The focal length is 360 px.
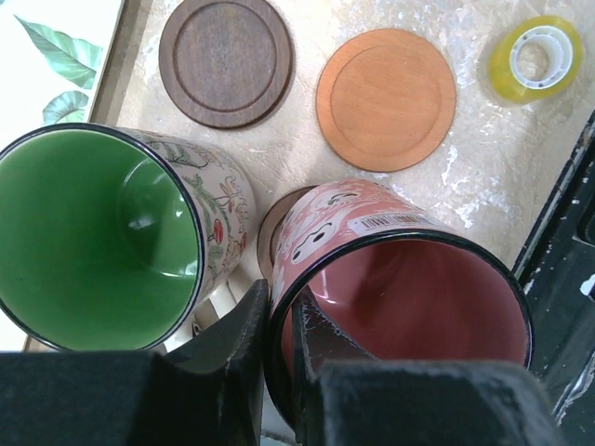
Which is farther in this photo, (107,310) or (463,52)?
(463,52)

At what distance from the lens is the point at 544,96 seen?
21.9cm

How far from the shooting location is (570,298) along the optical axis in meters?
0.247

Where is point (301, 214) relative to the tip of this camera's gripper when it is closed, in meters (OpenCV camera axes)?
(0.008, -0.031, 0.023)

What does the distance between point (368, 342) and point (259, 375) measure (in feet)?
0.334

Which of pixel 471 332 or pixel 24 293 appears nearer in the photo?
pixel 471 332

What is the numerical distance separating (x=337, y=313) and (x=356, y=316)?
0.035ft

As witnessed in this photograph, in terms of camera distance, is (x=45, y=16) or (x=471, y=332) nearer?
(x=471, y=332)

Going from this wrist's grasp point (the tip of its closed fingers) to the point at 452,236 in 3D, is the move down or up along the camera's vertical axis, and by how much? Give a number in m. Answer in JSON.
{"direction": "up", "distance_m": 0.022}

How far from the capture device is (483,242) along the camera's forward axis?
0.820ft

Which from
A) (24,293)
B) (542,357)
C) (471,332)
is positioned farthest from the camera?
(542,357)

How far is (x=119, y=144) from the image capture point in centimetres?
18.7

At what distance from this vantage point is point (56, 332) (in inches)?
6.34

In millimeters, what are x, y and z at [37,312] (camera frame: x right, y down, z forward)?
(-121, 40, 163)

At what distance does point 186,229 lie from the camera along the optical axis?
249 mm

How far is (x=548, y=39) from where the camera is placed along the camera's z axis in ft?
0.708

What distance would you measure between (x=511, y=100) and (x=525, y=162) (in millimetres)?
42

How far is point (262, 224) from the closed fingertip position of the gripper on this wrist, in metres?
0.111

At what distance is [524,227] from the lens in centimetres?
24.6

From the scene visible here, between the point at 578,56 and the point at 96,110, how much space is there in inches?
12.35

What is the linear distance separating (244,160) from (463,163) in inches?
5.90

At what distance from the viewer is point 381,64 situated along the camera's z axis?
0.232m

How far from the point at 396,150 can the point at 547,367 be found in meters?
0.190

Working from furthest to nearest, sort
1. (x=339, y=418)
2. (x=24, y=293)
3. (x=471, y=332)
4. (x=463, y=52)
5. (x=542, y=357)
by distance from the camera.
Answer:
(x=542, y=357) → (x=463, y=52) → (x=24, y=293) → (x=471, y=332) → (x=339, y=418)

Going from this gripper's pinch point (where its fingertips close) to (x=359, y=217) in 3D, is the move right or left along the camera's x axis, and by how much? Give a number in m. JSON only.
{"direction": "right", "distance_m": 0.027}

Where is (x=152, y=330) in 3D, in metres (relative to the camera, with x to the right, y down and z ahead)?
(-0.068, 0.047, 0.163)

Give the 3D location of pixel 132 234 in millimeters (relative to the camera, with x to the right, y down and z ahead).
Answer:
(-118, 6, 250)
